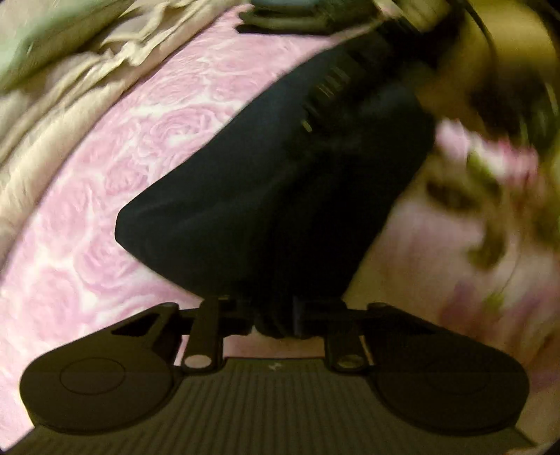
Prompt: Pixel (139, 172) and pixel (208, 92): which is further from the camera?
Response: That would be pixel (208, 92).

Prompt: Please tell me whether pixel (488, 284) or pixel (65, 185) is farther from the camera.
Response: Pixel (65, 185), by depth.

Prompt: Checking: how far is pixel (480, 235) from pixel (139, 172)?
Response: I get 39.0 cm.

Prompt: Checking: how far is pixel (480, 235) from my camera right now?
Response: Estimated at 18.2 cm.

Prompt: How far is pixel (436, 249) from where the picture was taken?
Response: 18.6 cm.

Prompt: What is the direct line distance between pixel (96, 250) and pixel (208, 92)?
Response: It comes to 30.4 cm.

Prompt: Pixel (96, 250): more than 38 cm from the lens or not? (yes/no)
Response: no

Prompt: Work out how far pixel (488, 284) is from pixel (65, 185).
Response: Roughly 56.5 cm in a straight line.

